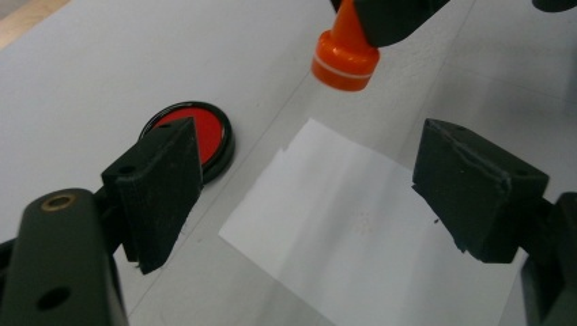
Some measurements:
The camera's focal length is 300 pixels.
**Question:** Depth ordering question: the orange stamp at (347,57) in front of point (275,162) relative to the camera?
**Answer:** yes

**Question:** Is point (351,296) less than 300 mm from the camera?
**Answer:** yes

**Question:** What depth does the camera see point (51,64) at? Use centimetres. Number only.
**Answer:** 27.9

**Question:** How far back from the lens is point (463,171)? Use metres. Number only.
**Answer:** 0.071

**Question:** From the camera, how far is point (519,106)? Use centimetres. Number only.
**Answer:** 20.9

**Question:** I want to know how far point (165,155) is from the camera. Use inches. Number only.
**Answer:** 3.2

